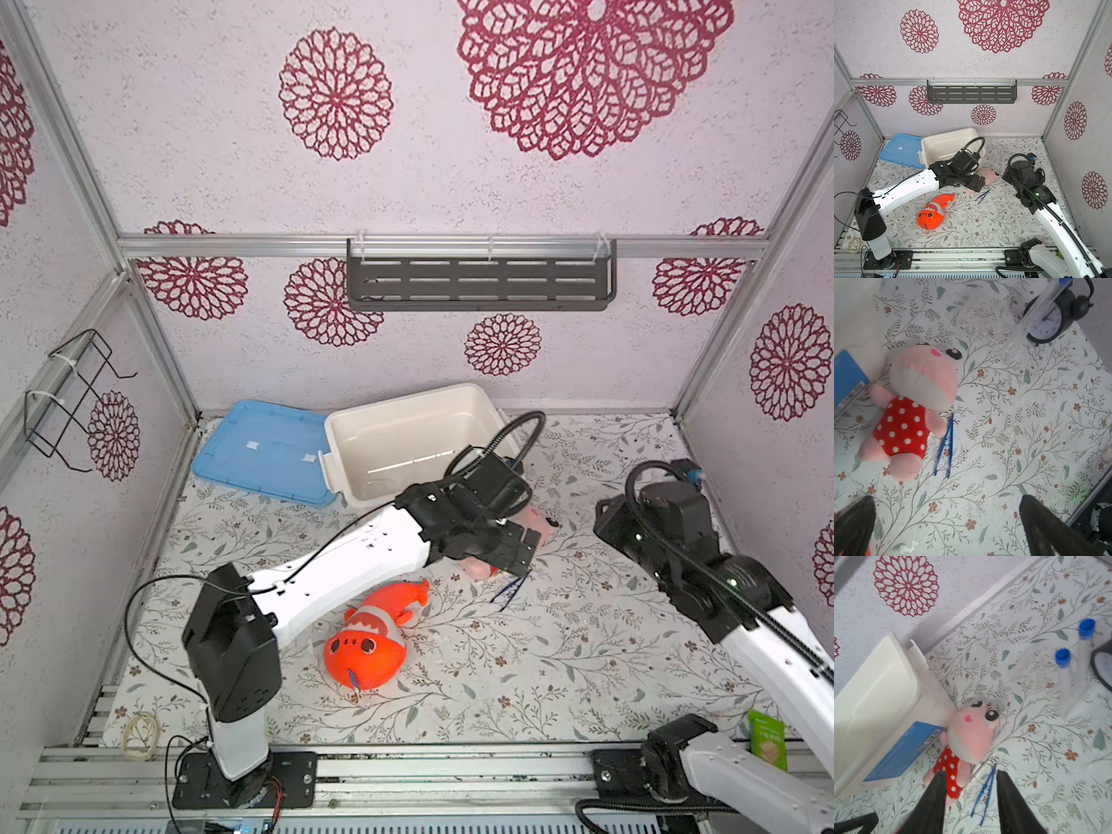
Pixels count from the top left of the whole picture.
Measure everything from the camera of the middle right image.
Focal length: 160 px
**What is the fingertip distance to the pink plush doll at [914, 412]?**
14.4 cm

